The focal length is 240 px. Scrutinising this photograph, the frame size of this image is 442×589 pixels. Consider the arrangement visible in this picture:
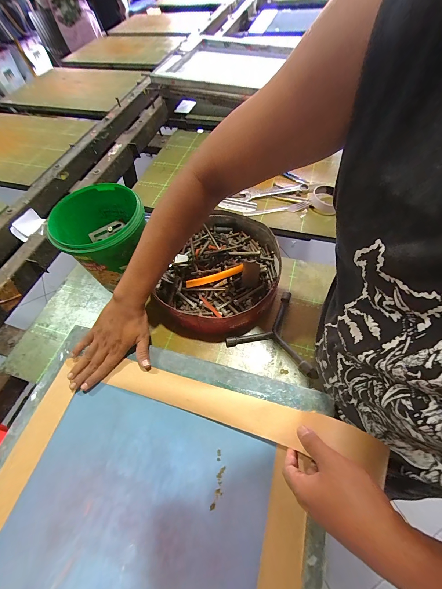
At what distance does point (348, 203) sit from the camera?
9.75 inches

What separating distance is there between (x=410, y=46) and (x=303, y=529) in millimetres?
468

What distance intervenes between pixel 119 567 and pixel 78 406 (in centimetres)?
20.8

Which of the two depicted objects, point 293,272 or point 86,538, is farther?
point 293,272

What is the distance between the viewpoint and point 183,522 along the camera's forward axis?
313mm

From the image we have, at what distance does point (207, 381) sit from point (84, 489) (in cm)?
21.8

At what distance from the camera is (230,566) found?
0.290m

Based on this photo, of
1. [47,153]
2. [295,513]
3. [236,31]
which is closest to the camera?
[295,513]

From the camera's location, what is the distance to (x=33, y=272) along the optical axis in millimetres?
561

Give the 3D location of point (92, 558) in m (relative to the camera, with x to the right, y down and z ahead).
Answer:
(-0.158, 0.327, 0.300)

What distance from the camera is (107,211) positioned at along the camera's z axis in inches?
20.24

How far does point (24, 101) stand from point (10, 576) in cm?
155.8

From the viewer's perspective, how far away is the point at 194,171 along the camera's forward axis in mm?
327

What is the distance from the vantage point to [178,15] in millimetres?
1620

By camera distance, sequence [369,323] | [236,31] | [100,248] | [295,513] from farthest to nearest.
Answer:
[236,31], [100,248], [295,513], [369,323]

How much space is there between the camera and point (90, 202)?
0.485 metres

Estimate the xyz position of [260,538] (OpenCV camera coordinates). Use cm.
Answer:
(4.9, 30.1, 29.9)

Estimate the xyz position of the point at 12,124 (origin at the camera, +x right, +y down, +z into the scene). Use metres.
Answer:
(-0.775, -0.635, 0.904)

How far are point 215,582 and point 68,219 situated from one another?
60.7cm

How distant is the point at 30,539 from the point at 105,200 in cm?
53.7

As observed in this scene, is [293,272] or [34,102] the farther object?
[34,102]

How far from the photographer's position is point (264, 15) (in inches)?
60.59

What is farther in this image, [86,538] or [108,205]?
[108,205]
